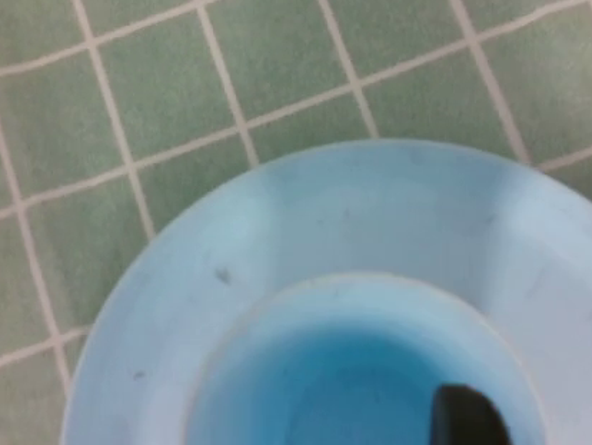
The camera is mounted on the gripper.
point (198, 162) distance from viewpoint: 276 millimetres
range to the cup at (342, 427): 256 millimetres
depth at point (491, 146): 269 millimetres
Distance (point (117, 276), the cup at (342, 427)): 84 millimetres
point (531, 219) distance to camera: 256 millimetres
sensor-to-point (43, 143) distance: 282 millimetres
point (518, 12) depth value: 274 millimetres
